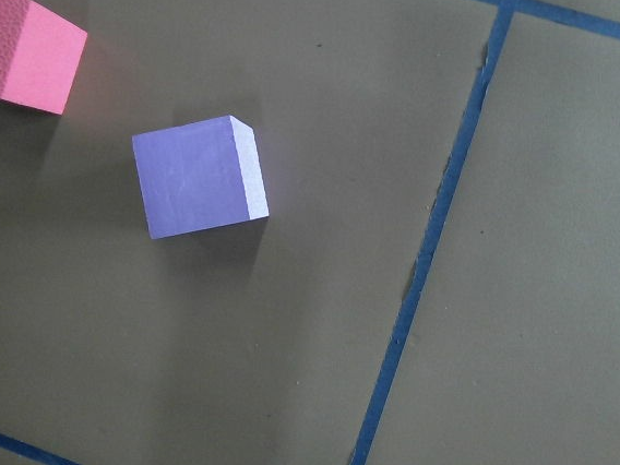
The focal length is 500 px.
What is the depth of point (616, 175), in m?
0.321
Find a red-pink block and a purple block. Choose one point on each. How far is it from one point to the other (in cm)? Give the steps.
Red-pink block: at (24, 49), depth ≈ 29.8 cm
Purple block: at (199, 169), depth ≈ 28.5 cm
Offset in the image plane ≈ 12.9 cm
Depth offset = 29.8 − 28.5 = 1.3 cm
Distance = √(offset in the image plane² + depth offset²) = √(12.9² + 1.3²) = 13.0 cm
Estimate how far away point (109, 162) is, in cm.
35.3
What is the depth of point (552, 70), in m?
0.322
